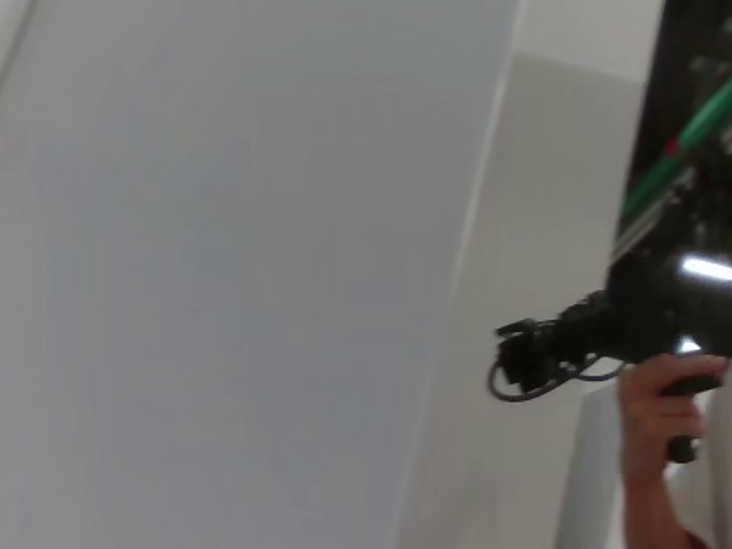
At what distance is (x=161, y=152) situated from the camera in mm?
815

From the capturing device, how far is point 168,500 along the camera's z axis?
752 mm

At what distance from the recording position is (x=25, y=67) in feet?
2.71

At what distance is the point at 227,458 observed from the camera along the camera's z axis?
761 mm

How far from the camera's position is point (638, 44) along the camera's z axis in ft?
6.44

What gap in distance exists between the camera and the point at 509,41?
861 mm

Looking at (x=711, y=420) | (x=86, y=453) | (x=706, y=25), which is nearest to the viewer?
(x=86, y=453)

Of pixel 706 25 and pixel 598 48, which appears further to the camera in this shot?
pixel 706 25

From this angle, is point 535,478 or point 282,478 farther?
point 535,478

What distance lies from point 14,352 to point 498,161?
4.106ft

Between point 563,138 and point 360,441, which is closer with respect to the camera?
point 360,441

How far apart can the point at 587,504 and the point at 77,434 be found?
1.98 meters

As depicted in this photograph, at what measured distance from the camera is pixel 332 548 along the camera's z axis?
2.471 ft

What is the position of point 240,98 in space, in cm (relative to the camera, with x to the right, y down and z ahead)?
(-9.9, -13.9, 83.1)

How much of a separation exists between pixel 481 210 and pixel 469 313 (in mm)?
187

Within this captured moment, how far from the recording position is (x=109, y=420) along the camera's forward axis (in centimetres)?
76.2

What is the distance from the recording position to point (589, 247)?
1864mm

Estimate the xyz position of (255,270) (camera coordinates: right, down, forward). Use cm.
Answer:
(-8.3, -0.3, 79.6)

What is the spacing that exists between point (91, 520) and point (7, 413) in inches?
3.81

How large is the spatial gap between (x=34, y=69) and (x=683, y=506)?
762mm

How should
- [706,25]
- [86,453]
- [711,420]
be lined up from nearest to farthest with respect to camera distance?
1. [86,453]
2. [711,420]
3. [706,25]

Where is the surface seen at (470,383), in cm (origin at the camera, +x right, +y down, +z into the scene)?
(17.5, 18.2, 179.0)

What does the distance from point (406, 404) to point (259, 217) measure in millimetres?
179
